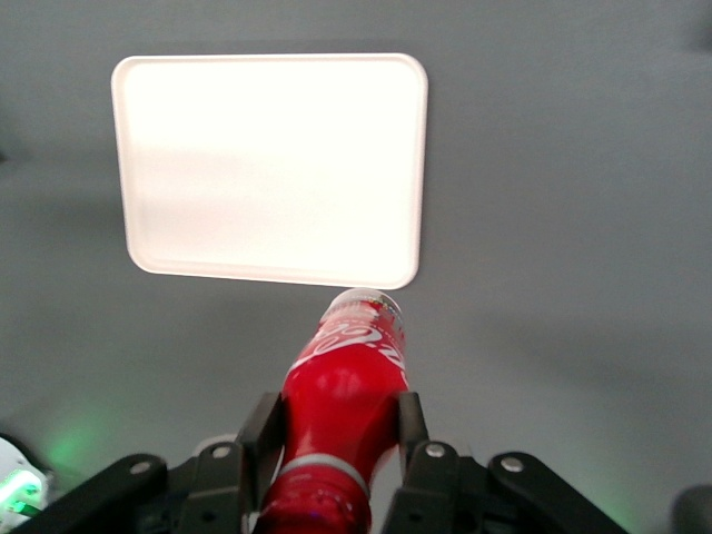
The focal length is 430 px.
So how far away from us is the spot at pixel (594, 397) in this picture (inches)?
About 20.9 in
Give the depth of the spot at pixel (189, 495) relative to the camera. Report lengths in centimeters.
About 8.8 cm
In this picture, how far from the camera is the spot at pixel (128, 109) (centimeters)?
About 53.0 cm
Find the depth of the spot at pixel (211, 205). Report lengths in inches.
About 21.4 in
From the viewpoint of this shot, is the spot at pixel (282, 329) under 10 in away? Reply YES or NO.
NO
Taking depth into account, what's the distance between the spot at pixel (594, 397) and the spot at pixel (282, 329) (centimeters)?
About 40.7 cm
